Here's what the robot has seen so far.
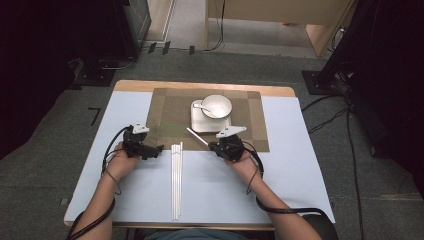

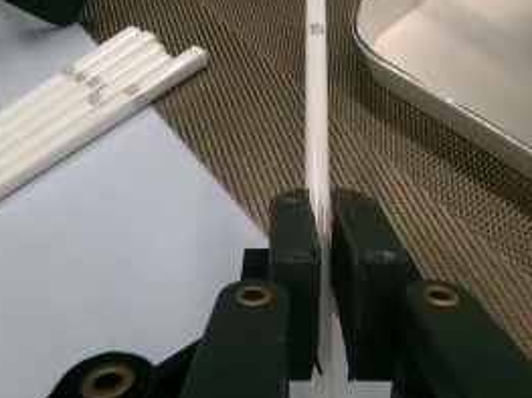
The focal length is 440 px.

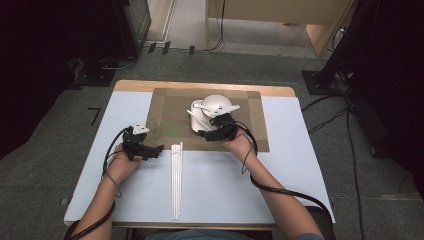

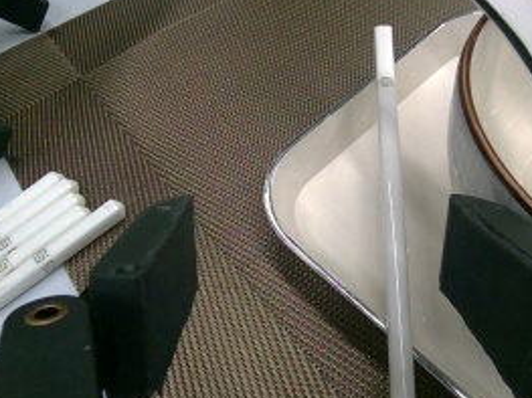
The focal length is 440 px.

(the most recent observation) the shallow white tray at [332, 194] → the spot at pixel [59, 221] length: 10.5 cm.
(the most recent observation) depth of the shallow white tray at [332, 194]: 16.7 cm.
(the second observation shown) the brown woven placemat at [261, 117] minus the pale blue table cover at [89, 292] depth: 2.7 cm.
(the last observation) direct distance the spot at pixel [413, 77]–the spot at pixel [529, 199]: 12.8 cm.
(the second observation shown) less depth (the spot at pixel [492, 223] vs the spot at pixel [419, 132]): The spot at pixel [492, 223].
